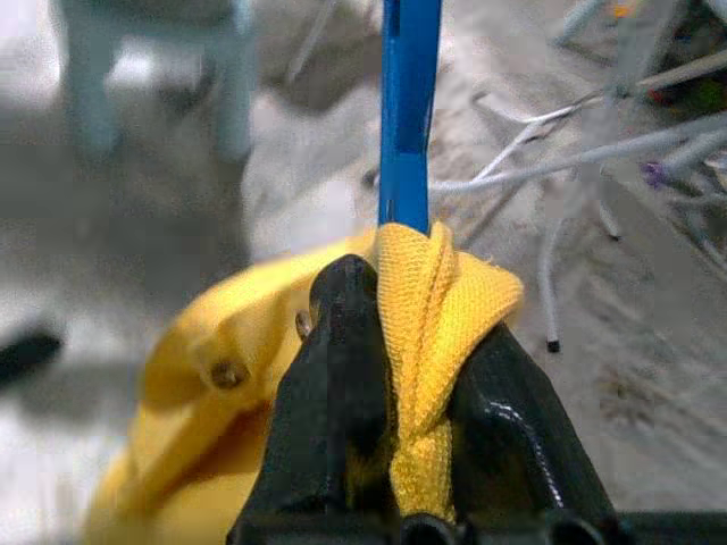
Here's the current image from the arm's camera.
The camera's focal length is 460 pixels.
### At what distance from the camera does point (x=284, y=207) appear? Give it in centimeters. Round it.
95

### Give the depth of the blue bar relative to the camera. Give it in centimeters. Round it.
10

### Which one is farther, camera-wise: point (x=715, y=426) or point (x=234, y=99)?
point (x=715, y=426)

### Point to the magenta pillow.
not found

